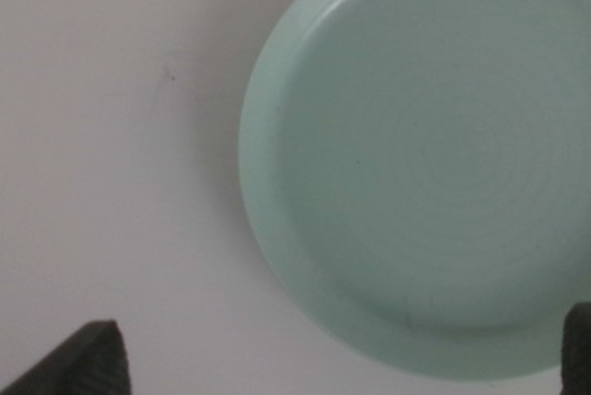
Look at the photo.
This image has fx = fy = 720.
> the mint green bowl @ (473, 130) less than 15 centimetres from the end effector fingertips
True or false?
False
